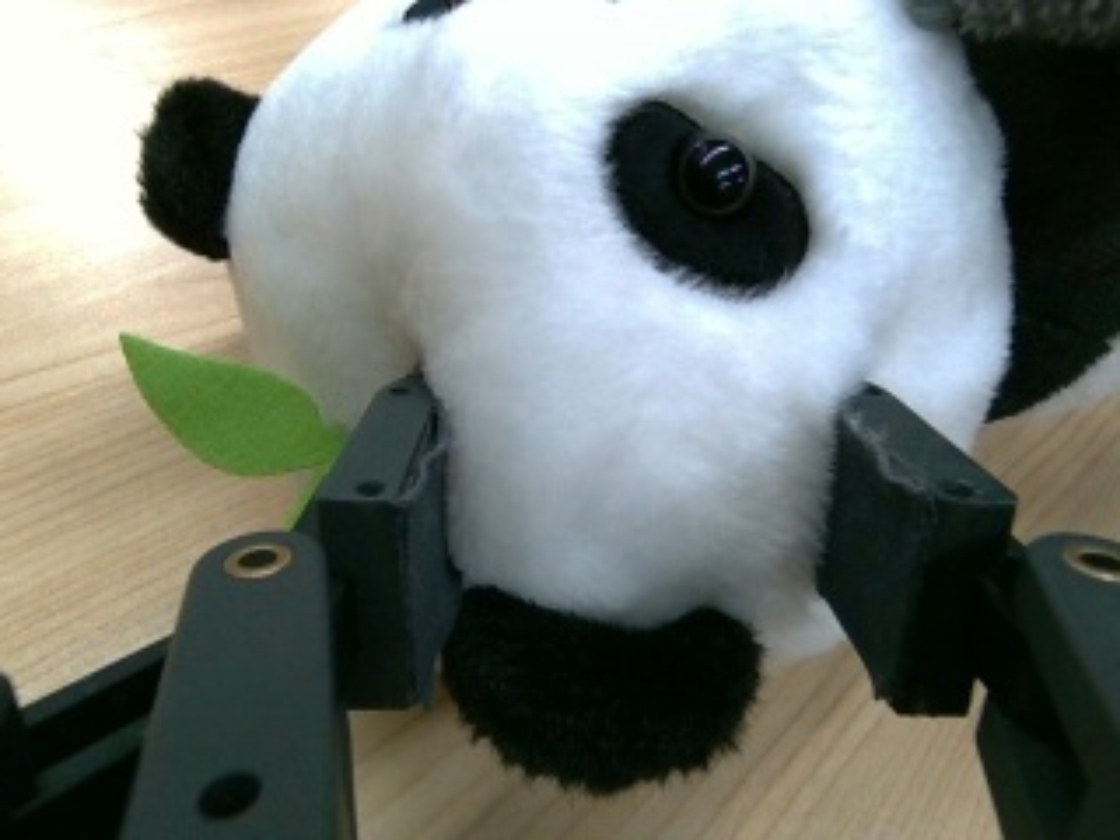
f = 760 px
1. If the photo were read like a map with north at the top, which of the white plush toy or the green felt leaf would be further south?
the green felt leaf
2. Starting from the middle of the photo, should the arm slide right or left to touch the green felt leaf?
left
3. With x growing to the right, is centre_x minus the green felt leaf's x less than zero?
no
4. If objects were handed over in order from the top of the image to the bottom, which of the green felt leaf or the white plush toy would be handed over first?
the white plush toy
